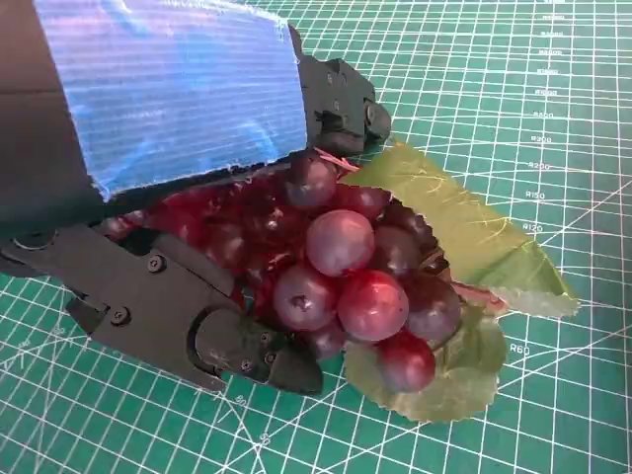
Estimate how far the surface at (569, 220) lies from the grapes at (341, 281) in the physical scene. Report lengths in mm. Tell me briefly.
The straight-line distance between the grapes at (341, 281) and the surface at (569, 220) is 113 mm.
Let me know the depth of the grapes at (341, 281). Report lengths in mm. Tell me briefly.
The grapes at (341, 281) lies at roughly 106 mm from the camera.
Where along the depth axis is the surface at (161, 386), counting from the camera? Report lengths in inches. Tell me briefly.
The distance from the camera to the surface at (161, 386) is 6.0 in.
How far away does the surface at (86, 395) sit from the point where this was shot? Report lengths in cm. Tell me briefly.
Looking through the camera, the surface at (86, 395) is about 15.6 cm away.
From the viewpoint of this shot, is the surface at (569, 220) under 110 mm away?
No.
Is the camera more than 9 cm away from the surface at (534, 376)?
Yes.
